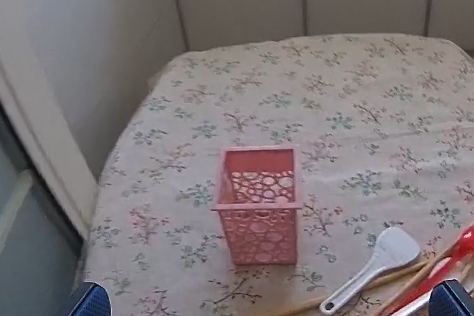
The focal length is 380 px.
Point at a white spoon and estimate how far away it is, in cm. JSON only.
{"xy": [394, 249], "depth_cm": 38.8}
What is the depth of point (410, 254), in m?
0.386
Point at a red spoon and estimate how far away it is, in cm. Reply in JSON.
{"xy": [471, 241], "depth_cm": 37.1}
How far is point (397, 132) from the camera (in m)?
0.537
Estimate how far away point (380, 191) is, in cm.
45.7
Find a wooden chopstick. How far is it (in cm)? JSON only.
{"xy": [298, 308], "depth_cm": 35.7}
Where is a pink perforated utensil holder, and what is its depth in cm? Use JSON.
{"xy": [256, 207], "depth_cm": 32.4}
